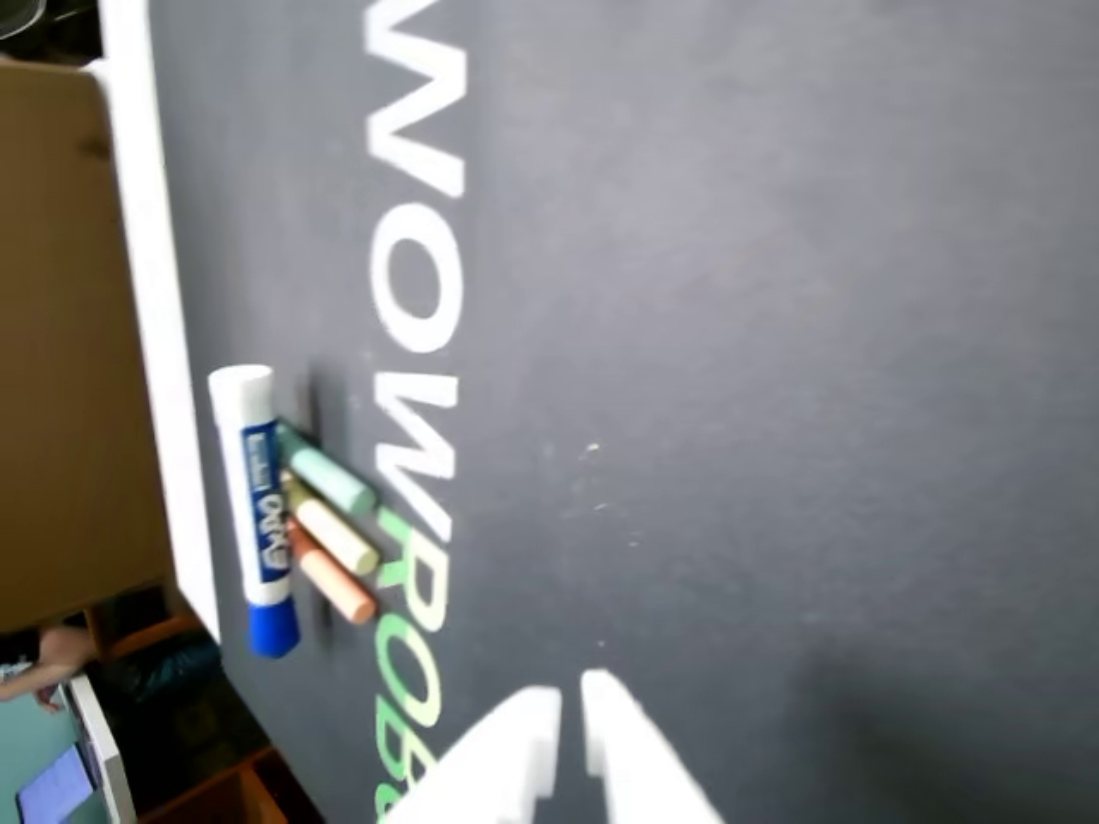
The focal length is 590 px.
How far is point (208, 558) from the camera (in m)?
0.35
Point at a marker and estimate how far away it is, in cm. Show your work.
Pixel: (255, 507)
Edge pixels: (233, 514), (284, 508)
Size in the image = sqrt((284 - 233)^2 + (514 - 508)^2) = 51 px
True size ≈ 1.8 cm
Depth = focal length * true size / size in the image = 590 * 1.8 / 51 = 20.8 cm
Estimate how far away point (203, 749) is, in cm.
181.7
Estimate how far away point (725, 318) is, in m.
0.10
